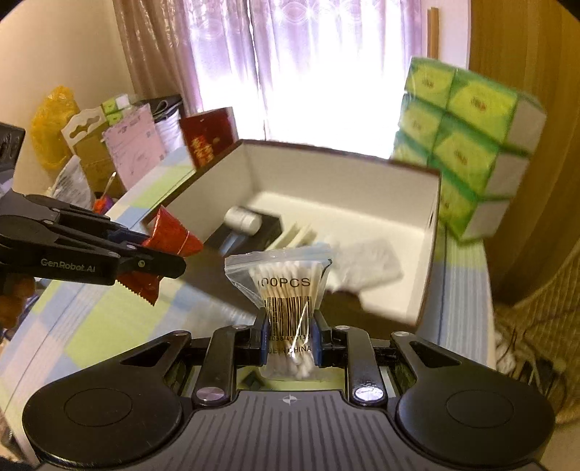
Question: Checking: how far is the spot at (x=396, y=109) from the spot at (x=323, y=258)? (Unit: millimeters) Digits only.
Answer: 1244

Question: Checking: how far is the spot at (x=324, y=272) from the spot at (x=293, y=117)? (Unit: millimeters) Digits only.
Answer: 1354

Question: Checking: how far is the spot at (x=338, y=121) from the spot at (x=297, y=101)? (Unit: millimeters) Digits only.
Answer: 230

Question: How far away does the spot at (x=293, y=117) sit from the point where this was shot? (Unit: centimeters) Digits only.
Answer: 129.6

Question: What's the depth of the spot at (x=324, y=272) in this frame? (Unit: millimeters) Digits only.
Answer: 140

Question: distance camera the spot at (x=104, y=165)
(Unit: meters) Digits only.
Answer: 0.974

